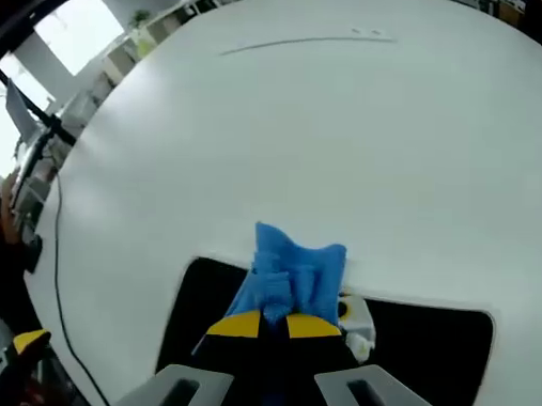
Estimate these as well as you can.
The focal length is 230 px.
I want to know how far the cloth at [295, 270] is from the camera. About 11.4 cm.
How do pixel [130, 239] and pixel [415, 188] compare, which is closer to the camera? Pixel [415, 188].
Find out if pixel [133, 251] is farther than 9 cm from the camera
True or false? True.
